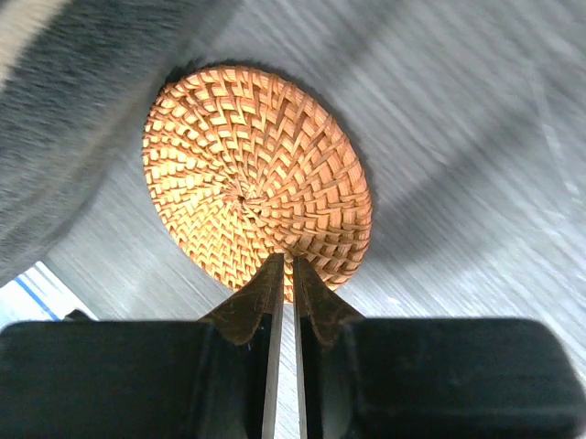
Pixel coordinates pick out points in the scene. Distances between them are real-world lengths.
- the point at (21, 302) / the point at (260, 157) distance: 348 millimeters
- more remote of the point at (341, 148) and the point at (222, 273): the point at (222, 273)
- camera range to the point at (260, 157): 135 millimeters
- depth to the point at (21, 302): 349 millimeters
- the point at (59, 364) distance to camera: 32 millimeters
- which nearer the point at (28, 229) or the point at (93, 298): the point at (28, 229)
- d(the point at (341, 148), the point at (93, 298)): 247 millimeters
